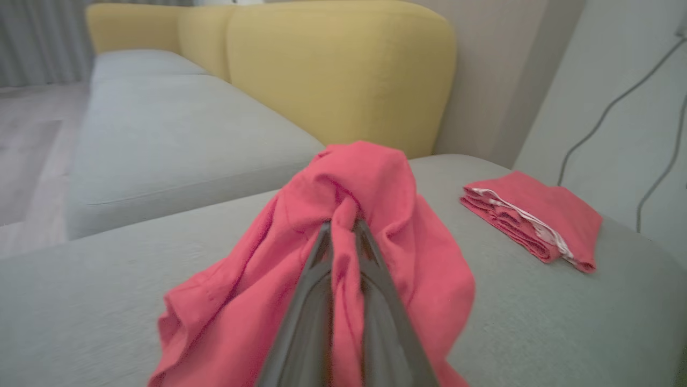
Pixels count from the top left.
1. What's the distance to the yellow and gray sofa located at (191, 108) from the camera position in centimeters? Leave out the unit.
76.8
